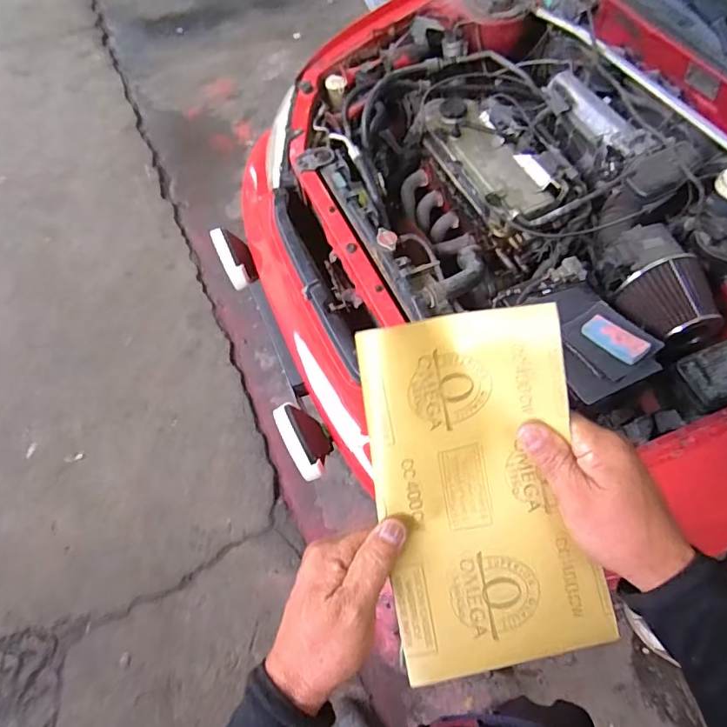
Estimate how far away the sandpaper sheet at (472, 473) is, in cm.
32.6
